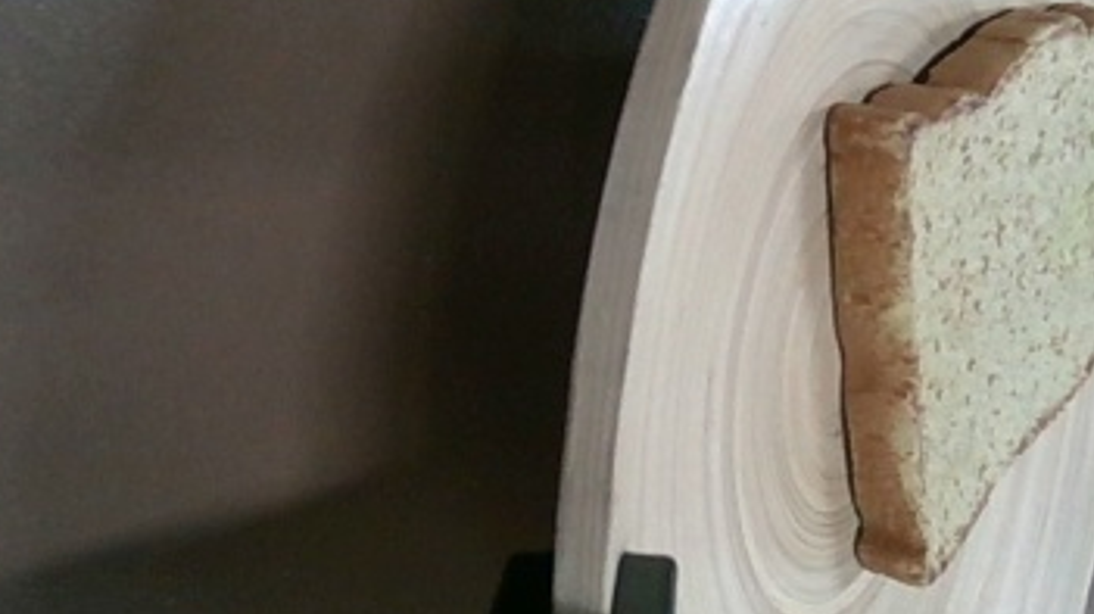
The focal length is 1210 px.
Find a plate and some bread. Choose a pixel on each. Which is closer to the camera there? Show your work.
Plate: pixel (743, 232), depth ≈ 22.7 cm
Bread: pixel (995, 285), depth ≈ 28.8 cm
Compare the depths: 22.7 < 28.8
Closer to the camera: plate
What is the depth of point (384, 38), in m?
0.171
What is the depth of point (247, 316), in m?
0.158
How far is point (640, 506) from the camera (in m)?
0.190
